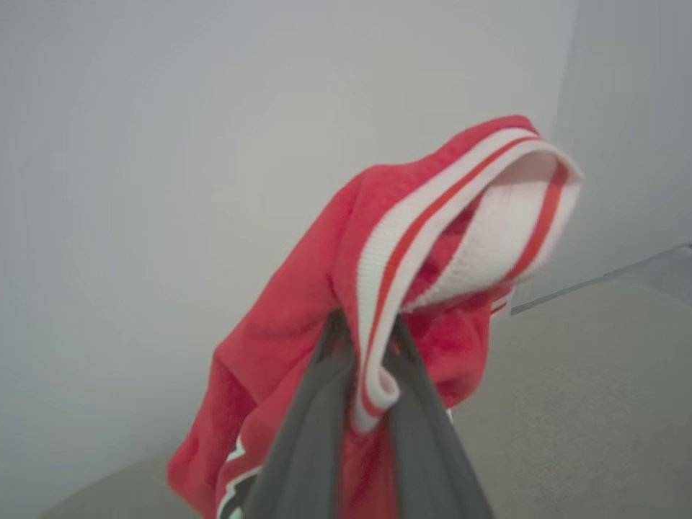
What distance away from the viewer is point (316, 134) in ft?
1.509

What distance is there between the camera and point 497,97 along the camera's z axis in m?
0.532

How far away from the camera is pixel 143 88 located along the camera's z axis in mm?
368

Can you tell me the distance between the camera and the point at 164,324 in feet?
1.719

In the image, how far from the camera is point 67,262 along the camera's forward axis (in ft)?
1.411

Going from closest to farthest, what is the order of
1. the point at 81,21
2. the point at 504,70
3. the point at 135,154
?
the point at 81,21 → the point at 135,154 → the point at 504,70

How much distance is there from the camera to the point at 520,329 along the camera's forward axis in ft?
1.876

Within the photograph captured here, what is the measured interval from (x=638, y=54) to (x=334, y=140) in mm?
633

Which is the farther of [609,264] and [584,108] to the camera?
[609,264]

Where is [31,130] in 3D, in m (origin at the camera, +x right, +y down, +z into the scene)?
(-0.309, -0.127, 0.351)

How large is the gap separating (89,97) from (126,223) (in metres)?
0.140

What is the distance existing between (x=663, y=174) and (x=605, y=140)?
1.034 feet

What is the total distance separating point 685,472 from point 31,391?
840 millimetres

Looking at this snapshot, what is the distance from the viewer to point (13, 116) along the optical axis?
0.340 metres

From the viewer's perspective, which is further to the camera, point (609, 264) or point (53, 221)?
point (609, 264)

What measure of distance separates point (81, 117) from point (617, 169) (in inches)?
38.61

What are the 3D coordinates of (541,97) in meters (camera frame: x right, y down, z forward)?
(0.334, -0.277, 0.569)

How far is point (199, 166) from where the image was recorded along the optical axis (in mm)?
428

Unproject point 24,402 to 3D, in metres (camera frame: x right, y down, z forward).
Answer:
(-0.450, 0.200, 0.509)

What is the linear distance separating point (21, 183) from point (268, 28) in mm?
304

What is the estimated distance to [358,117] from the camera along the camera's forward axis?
0.469 metres

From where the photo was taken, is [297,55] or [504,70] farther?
[504,70]

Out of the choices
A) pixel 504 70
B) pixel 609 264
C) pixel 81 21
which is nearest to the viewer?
pixel 81 21
